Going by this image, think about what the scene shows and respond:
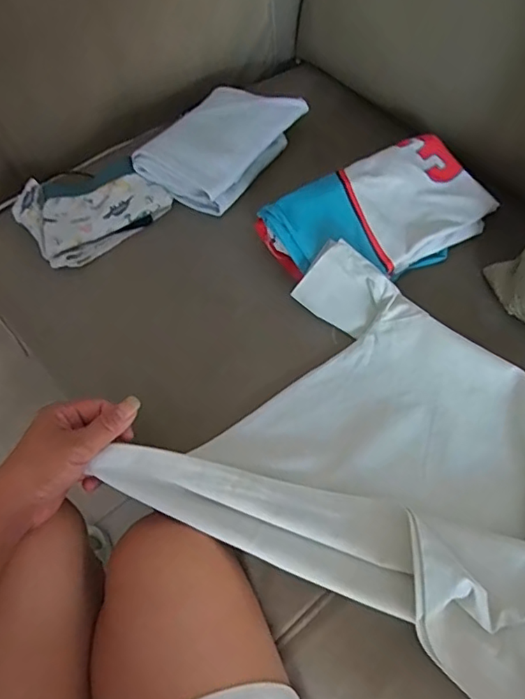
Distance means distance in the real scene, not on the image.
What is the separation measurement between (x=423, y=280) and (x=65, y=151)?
468mm

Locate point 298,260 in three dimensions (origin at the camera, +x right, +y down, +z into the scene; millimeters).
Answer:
(39, -96, 589)

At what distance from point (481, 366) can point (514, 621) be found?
22.2 cm

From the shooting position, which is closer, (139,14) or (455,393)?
(455,393)

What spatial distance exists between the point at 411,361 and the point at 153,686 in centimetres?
35.8

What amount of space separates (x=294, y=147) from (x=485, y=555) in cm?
51.8

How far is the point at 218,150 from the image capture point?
634 mm

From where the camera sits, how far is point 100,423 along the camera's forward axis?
0.431 m

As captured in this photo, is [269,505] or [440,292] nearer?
[269,505]

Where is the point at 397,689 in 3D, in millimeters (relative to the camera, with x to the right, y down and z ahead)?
(103, 259, 416)

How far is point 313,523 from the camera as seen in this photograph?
1.513 feet

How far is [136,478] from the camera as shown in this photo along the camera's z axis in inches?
17.31

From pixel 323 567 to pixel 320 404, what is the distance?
15.2cm

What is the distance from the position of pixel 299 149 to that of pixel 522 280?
0.321m

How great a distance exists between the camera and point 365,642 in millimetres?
430

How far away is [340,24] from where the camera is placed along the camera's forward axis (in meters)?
0.748

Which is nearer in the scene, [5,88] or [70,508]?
[70,508]

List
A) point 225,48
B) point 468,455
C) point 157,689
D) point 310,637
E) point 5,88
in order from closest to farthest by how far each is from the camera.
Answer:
point 157,689, point 310,637, point 468,455, point 5,88, point 225,48

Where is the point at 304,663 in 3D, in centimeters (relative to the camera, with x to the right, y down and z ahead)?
(3.4, 25.5, 44.2)

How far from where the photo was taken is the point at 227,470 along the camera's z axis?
17.94 inches

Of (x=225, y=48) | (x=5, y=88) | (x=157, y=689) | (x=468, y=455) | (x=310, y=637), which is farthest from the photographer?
(x=225, y=48)

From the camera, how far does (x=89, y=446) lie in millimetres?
419

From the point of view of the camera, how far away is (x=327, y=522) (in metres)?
0.464
